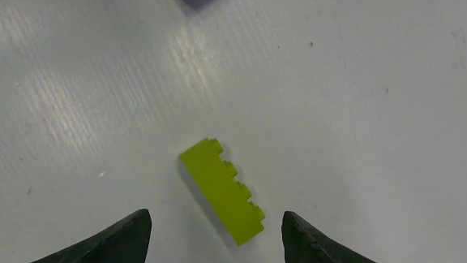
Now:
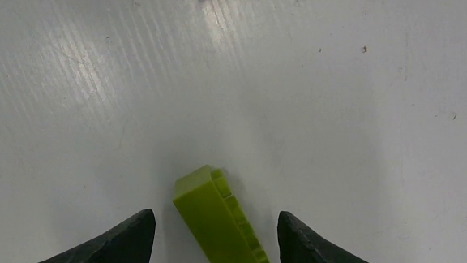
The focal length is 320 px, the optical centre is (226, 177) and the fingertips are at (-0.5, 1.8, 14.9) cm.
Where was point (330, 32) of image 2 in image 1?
[284, 34]
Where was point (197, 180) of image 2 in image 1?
[199, 148]
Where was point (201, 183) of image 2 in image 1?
[202, 151]
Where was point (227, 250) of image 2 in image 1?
[225, 196]
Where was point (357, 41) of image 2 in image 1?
[305, 39]
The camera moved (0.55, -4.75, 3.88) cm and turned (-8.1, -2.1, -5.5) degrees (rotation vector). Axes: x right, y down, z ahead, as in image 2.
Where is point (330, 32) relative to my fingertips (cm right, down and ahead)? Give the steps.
Match in image 1: (284, 34)
Lens distortion: small
Corrected for the turn = (284, 34) rotated by (8.1, 2.1, 5.5) degrees = (318, -18)
Parallax in y = -18 - 32 = -50 px
Pixels from centre = -18 - 177 = -195 px
Depth = (focal length · move down - pixels from centre · move ahead) / parallax = (320 · (-4.75) - (-195) · 3.88) / (-50) = (-1520 - (-756.6)) / (-50) = -763.4 / (-50) = 15.3 cm
Right of the camera = (x - centre x) · depth / focal length = (330 - 226) · 15.3 / 320 = 5.0 cm
Down from the camera = (y - centre y) · depth / focal length = (32 - 177) · 15.3 / 320 = -6.9 cm
Offset = (right, down, depth) - fingertips = (5.0, -6.9, 15.3) - (-0.5, 1.8, 14.9) = (5.5, -8.7, 0.4) cm
Between the fingers? no
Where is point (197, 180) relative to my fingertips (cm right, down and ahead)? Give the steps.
Match in image 1: (199, 148)
Lens distortion: small
Corrected for the turn = (199, 148) rotated by (8.1, 2.1, 5.5) degrees = (215, 100)
Parallax in y = 100 - 180 = -80 px
Pixels from centre = 100 - 177 = -77 px
Depth = (focal length · move down - pixels from centre · move ahead) / parallax = (320 · (-4.75) - (-77) · 3.88) / (-80) = (-1520 - (-298.76)) / (-80) = -1221.24 / (-80) = 15.3 cm
Right of the camera = (x - centre x) · depth / focal length = (197 - 226) · 15.3 / 320 = -1.4 cm
Down from the camera = (y - centre y) · depth / focal length = (180 - 177) · 15.3 / 320 = 0.1 cm
Offset = (right, down, depth) - fingertips = (-1.4, 0.1, 15.3) - (-0.5, 1.8, 14.9) = (-0.9, -1.7, 0.4) cm
Between the fingers? maybe
